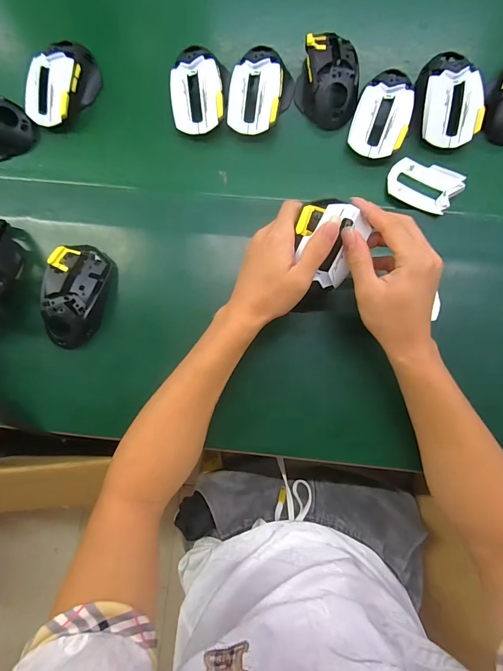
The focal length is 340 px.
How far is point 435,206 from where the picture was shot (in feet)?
1.311

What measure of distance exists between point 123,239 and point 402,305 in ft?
1.078

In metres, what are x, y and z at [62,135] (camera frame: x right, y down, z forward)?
(-0.242, -0.255, 0.437)

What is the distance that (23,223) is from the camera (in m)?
0.418

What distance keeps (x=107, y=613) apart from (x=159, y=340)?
0.860 feet

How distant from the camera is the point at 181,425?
0.341 m

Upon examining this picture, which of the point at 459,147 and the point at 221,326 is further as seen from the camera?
the point at 459,147

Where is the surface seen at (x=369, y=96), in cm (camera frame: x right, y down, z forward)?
(13.7, -27.8, 39.7)

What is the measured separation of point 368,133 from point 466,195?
0.143 metres

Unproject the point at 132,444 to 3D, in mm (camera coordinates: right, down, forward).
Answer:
(-119, 109, 343)

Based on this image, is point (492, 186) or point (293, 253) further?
point (492, 186)

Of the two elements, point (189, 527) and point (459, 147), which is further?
point (189, 527)

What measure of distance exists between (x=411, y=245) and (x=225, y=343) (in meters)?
0.187

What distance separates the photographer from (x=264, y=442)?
393 mm

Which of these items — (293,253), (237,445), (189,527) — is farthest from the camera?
(189,527)

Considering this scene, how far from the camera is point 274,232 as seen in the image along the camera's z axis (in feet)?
1.052

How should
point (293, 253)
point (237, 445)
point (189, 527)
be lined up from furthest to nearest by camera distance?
point (189, 527), point (237, 445), point (293, 253)

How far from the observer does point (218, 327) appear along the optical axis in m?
0.339

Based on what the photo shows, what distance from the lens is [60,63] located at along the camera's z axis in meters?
0.405

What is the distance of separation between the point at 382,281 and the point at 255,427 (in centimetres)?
21.1

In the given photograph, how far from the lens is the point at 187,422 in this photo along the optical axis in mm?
342

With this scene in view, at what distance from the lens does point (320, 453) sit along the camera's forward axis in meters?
0.390
